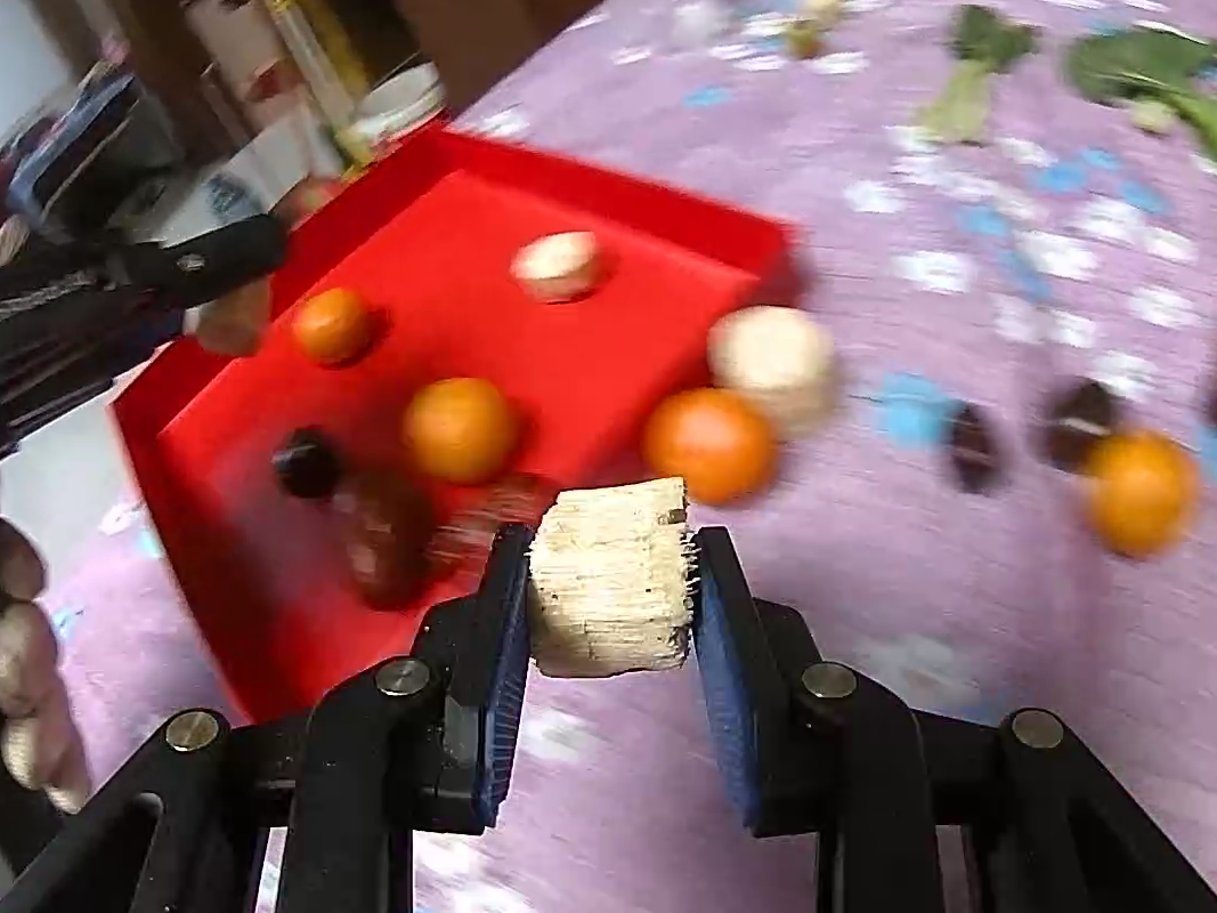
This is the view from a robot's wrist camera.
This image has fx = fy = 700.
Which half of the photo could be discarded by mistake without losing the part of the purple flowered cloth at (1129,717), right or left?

left

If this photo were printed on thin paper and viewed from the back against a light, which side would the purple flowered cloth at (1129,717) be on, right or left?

left

